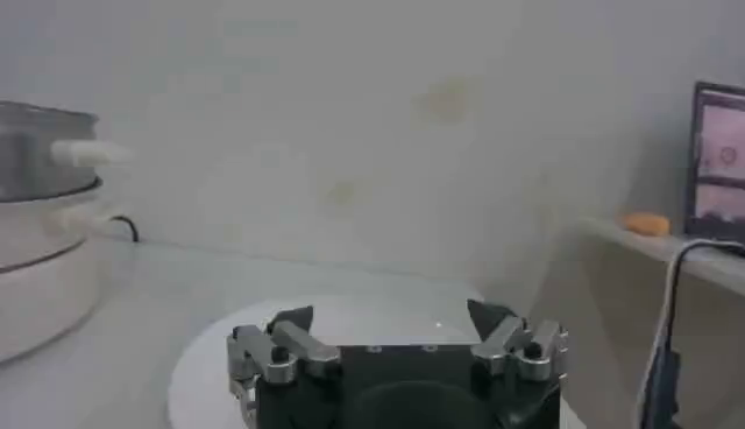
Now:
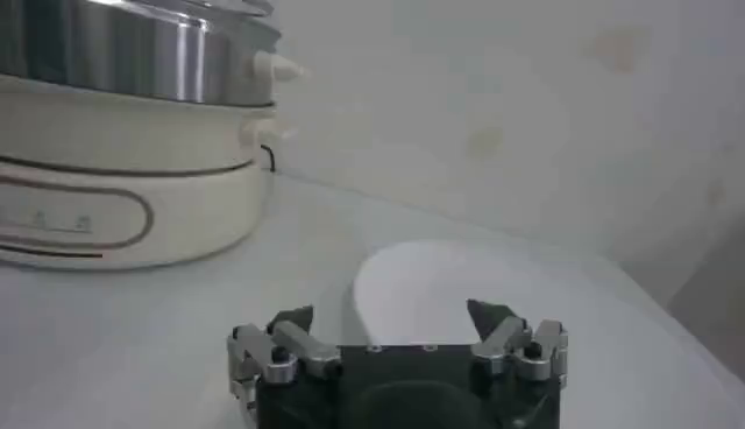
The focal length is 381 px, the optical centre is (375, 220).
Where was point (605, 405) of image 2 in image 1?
out of view
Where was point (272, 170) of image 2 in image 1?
[135, 240]
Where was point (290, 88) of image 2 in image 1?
[144, 155]
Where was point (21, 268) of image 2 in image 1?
out of view
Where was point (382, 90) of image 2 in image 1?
[239, 152]
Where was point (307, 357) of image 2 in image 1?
on the gripper
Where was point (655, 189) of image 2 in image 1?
[494, 220]
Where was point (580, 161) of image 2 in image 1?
[428, 202]
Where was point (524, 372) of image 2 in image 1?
on the gripper
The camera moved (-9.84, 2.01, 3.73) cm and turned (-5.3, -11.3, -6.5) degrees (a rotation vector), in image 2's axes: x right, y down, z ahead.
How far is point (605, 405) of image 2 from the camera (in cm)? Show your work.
Same point in image 1: out of view, so can't triangulate
Estimated depth ≈ 28.3 cm
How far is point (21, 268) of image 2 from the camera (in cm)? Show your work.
Same point in image 1: out of view, so can't triangulate
Estimated depth ≈ 30.6 cm
